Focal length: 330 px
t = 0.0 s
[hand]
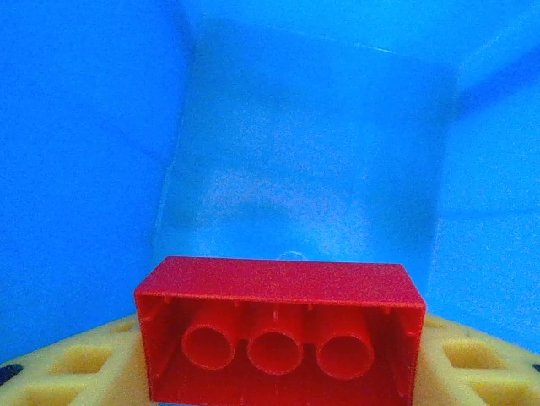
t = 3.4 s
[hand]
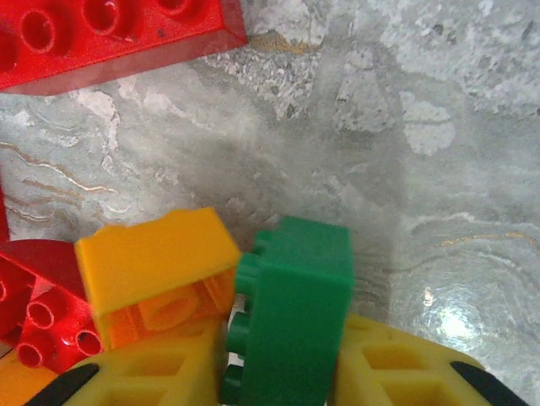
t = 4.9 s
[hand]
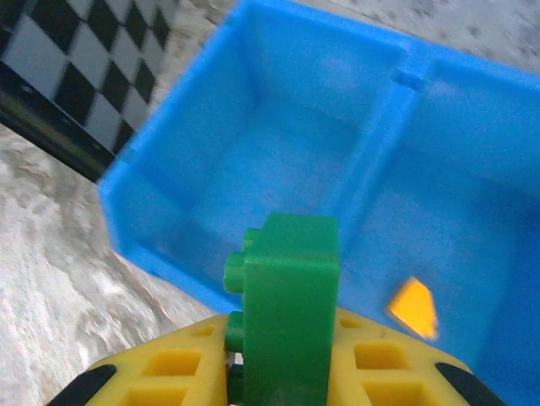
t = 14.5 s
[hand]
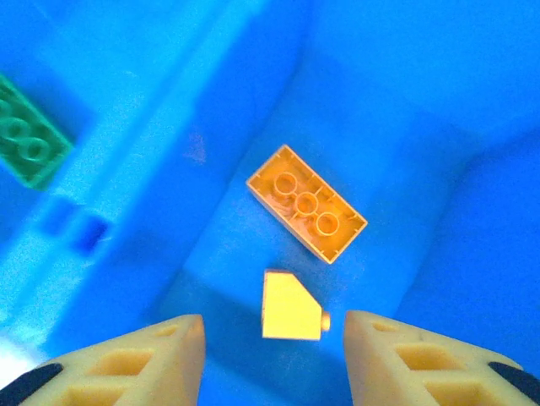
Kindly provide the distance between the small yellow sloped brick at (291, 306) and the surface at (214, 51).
~11.9 centimetres.
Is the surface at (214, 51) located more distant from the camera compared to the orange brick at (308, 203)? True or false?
False.
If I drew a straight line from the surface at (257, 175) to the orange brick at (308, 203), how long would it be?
~3.3 centimetres.
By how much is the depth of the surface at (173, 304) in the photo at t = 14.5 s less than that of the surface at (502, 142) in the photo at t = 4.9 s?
7.1 centimetres.
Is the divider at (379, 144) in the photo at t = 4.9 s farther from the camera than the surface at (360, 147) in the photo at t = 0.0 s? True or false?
True.
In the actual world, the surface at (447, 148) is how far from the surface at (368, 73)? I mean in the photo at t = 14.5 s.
~7.1 centimetres.
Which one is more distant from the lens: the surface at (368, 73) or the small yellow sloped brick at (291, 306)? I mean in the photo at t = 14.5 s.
The surface at (368, 73).
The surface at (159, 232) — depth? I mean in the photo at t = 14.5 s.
~12.4 centimetres.
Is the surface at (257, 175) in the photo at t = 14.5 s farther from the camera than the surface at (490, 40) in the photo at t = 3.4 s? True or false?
True.
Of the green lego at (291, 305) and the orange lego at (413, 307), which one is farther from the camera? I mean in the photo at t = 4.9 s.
The orange lego.
